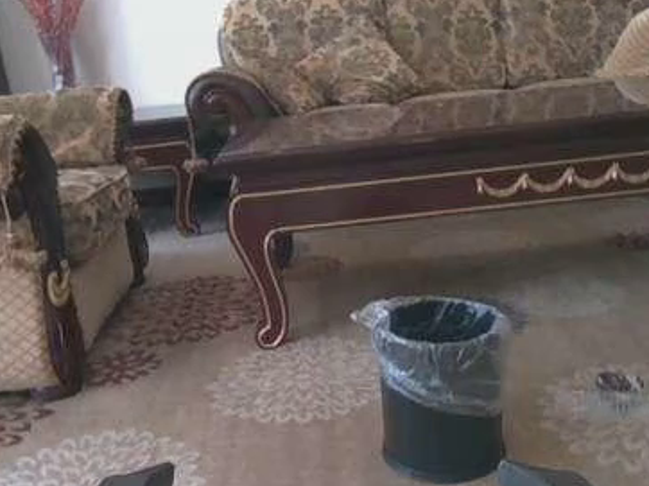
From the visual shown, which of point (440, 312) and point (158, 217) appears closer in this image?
point (440, 312)

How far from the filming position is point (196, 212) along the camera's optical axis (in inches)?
131.17

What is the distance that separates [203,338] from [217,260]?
2.444 ft

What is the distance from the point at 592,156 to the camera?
173.8 centimetres

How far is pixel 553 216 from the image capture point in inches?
106.29

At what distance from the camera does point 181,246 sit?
291.5 centimetres

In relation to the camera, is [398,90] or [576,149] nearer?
[576,149]

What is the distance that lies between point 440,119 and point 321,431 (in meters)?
0.912

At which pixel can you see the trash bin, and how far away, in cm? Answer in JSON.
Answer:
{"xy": [440, 386], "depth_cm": 114.5}

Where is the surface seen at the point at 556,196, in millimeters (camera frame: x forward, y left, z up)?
(1764, -566, 111)

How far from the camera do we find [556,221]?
2727 millimetres

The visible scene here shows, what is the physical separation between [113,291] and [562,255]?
1430 millimetres

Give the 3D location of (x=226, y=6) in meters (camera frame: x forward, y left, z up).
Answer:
(3.370, 0.453, 1.084)

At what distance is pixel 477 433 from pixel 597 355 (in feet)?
1.876

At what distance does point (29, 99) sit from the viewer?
2.289 m

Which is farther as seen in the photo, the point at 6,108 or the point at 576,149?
the point at 6,108

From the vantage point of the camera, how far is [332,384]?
1.604 meters

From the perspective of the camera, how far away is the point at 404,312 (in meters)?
1.321
